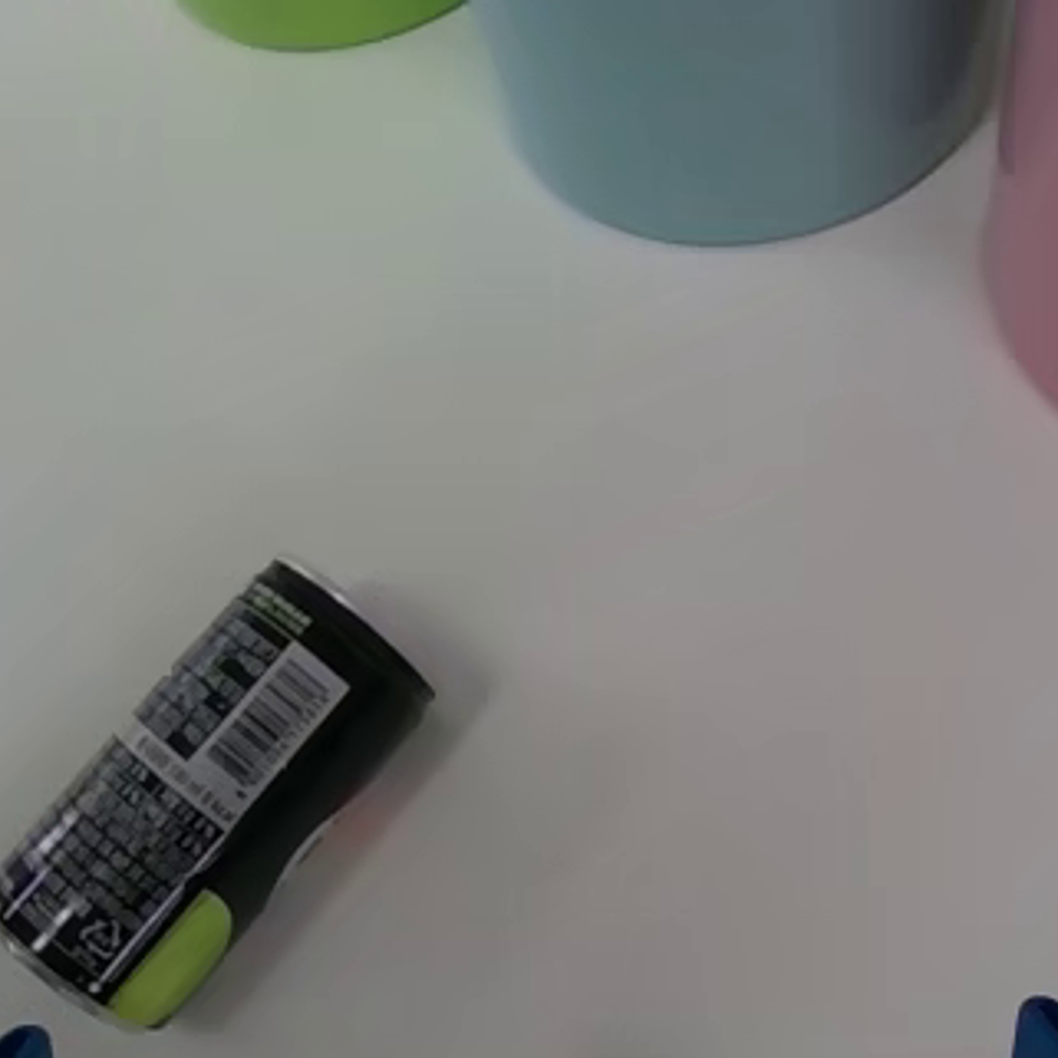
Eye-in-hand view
**Question:** So how long's the can?
**Answer:** around 102 millimeters

**Question:** Could you tell me the width of the can?
**Answer:** around 49 millimeters

**Question:** Guess how far the can is from the lens.
**Answer:** around 280 millimeters

